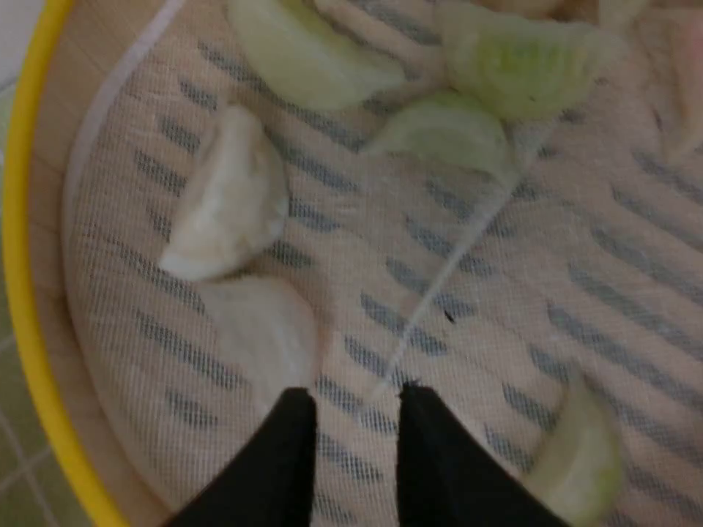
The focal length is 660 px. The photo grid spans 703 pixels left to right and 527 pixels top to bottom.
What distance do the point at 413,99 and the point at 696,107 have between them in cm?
8.8

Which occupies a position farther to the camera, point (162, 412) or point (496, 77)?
point (496, 77)

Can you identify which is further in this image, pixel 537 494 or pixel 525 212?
pixel 525 212

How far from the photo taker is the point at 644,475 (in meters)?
0.186

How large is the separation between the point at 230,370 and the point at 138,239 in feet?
0.150

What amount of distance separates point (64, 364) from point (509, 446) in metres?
0.120

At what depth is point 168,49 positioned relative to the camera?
19.7 cm

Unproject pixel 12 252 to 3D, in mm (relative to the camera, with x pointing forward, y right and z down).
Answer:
(156, -80, -3)

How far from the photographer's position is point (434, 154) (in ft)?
0.674

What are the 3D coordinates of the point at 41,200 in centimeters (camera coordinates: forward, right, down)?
(16.5, -7.7, -1.6)

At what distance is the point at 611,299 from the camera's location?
19.7cm

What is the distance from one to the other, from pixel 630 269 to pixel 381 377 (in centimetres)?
8.1

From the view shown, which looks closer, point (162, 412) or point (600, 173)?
point (162, 412)

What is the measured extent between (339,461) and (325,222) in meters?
0.071

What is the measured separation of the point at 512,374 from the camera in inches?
7.59

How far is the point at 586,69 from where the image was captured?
0.657ft

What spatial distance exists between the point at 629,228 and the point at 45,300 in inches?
6.47

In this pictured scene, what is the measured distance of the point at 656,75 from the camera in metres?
0.209

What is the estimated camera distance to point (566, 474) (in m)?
0.183

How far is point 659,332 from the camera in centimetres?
19.5

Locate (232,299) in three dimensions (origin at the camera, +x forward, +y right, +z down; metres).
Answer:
(0.194, -0.035, 0.011)
